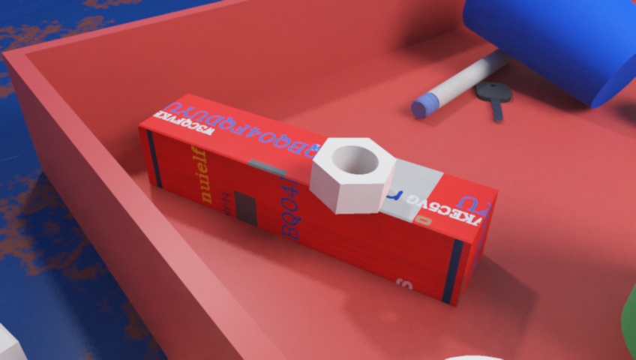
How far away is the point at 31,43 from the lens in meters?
0.49

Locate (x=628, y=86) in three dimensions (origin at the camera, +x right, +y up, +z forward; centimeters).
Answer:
(23.6, 7.1, 42.8)

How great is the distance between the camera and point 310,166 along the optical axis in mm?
270

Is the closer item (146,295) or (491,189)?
(146,295)

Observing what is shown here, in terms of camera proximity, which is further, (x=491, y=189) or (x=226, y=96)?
(x=226, y=96)

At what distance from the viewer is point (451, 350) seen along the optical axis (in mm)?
235

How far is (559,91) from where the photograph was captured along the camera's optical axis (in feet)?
1.38

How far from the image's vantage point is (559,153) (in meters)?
0.35

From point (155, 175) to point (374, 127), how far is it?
0.480 feet

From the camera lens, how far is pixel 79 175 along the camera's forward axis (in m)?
0.24

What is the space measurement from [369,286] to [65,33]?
395mm

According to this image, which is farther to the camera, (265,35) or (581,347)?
(265,35)

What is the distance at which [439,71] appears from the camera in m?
0.45

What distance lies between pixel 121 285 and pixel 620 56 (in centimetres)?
32.1

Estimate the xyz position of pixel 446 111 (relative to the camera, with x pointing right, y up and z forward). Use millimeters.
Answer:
(90, 48, 395)

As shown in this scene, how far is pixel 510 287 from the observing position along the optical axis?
0.26 metres

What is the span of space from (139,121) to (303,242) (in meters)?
0.14
